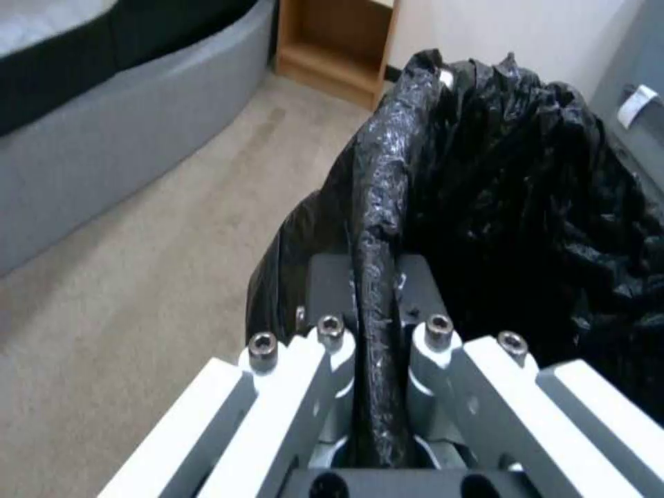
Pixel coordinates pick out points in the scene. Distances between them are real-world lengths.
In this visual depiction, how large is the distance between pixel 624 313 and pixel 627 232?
3.7 cm

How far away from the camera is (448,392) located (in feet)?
0.27

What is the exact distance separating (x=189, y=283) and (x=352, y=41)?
112.5cm

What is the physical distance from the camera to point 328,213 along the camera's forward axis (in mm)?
149

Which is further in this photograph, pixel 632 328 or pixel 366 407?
pixel 632 328

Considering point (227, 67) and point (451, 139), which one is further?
point (227, 67)

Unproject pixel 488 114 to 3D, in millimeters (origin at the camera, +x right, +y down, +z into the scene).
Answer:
(79, -51, 170)

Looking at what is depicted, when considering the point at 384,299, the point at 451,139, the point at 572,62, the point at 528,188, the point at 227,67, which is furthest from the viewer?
the point at 572,62

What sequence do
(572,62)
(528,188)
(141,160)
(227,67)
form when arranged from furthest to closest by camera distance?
(572,62) > (227,67) > (141,160) > (528,188)

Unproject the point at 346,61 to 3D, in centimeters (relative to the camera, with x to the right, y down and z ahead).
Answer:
(5.4, -55.3, 133.7)

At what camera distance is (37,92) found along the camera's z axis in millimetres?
502

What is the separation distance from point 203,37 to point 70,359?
633 mm

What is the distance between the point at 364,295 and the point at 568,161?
0.496 ft

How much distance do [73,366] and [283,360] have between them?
1.852 feet

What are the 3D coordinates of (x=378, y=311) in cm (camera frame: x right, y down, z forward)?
(1.4, 1.4, 10.0)

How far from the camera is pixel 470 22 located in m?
1.35

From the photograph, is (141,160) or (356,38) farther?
(356,38)

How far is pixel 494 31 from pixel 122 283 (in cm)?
144.2

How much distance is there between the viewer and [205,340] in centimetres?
56.4

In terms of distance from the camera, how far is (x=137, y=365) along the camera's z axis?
0.51 metres

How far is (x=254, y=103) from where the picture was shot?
43.44 inches

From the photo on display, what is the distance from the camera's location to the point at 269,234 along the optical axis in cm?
74.8

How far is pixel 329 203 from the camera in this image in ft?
0.49
